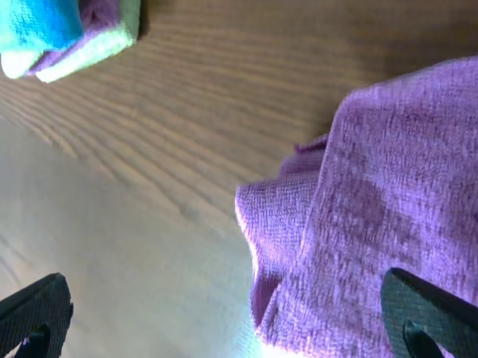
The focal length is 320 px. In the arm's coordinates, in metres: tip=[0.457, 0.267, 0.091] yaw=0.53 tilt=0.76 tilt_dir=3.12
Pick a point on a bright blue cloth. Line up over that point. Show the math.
Bright blue cloth: at (10, 25)
Spot straight below the gripper: (289, 259)
Error right in the picture ≈ -0.180 m
Error up in the picture ≈ 0.126 m
Picture right, in the arm's axes = (cos(yaw), sin(yaw)) = (cos(0.53), sin(0.53)) = (0.863, 0.506)
Picture up, in the arm's axes = (-sin(yaw), cos(yaw)) = (-0.506, 0.863)
Move = error right × picture right + error up × picture up = -0.180 × (0.863, 0.506) + 0.126 × (-0.506, 0.863) = (-0.219, 0.018) m
Target = tip + move = (0.457, 0.267) + (-0.219, 0.018) = (0.238, 0.285) m
Length of the move = √((-0.219)² + 0.018²) = 0.220 m
Lined up already (within 0.02 m)? 0.220 ≥ 0.02, so no
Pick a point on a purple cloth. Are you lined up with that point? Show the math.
Purple cloth: at (406, 194)
Spot straight below the gripper: (289, 259)
Error right in the picture ≈ 0.038 m
Error up in the picture ≈ 0.027 m
Picture right, in the arm's axes = (cos(yaw), sin(yaw)) = (cos(0.53), sin(0.53)) = (0.863, 0.506)
Picture up, in the arm's axes = (-sin(yaw), cos(yaw)) = (-0.506, 0.863)
Move = error right × picture right + error up × picture up = 0.038 × (0.863, 0.506) + 0.027 × (-0.506, 0.863) = (0.019, 0.043) m
Target = tip + move = (0.457, 0.267) + (0.019, 0.043) = (0.476, 0.310) m
Length of the move = √(0.019² + 0.043²) = 0.047 m
Lined up (within 0.02 m)? 0.047 ≥ 0.02, so no
